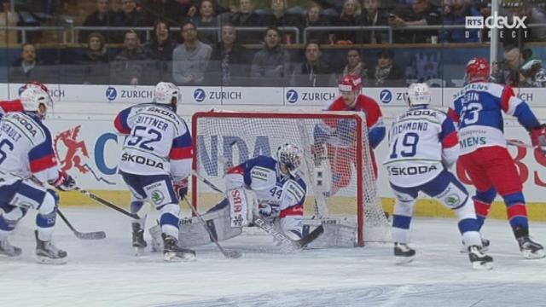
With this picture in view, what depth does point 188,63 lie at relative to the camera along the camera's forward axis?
67.4 feet

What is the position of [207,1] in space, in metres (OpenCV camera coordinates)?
(-0.55, -1.28, 20.59)

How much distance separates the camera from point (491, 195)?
15703mm

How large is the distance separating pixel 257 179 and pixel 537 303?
3.61m

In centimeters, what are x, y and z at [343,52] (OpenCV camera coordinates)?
(57, -82, 1987)

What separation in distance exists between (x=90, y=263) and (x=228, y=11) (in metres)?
5.89

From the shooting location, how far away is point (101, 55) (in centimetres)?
2100

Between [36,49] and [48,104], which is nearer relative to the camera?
[48,104]

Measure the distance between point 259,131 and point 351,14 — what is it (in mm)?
3192

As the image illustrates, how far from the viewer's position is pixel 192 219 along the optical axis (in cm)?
1562

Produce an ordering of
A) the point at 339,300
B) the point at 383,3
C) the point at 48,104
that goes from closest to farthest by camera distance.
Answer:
the point at 339,300
the point at 48,104
the point at 383,3

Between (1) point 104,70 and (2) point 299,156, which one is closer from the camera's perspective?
(2) point 299,156

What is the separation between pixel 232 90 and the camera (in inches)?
793

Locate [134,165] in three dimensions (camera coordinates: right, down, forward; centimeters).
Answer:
(-84, 7, 1480)

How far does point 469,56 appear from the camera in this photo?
62.7ft

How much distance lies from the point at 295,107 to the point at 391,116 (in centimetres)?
106

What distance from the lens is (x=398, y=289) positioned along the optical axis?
12992 millimetres

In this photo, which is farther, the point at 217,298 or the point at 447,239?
the point at 447,239

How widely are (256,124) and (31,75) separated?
4546 millimetres

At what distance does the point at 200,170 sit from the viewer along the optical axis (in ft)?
56.2

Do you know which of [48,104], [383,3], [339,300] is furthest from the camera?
[383,3]

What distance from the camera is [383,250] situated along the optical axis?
51.9 ft

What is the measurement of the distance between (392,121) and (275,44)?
1.74 m
